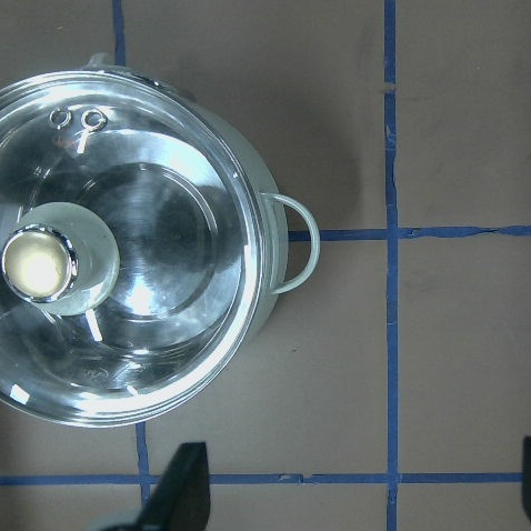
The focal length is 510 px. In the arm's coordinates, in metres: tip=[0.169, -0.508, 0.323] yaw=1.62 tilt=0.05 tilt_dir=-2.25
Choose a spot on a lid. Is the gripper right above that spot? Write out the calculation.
Lid: at (177, 330)
Where the gripper would land: (351, 307)
Gap right in the picture ≈ -0.137 m
Gap up in the picture ≈ -0.004 m
Picture right, in the arm's axes = (cos(yaw), sin(yaw)) = (cos(1.62), sin(1.62)) = (-0.049, 0.999)
Picture up, in the arm's axes = (-sin(yaw), cos(yaw)) = (-0.999, -0.049)
Move = gap right × picture right + gap up × picture up = -0.137 × (-0.049, 0.999) + (-0.004) × (-0.999, -0.049) = (0.011, -0.137) m
Target = tip + move = (0.169, -0.508) + (0.011, -0.137) = (0.180, -0.645) m
Distance to move = √(0.011² + (-0.137)²) = 0.137 m
Lined up (within 0.02 m)? 0.137 ≥ 0.02, so no
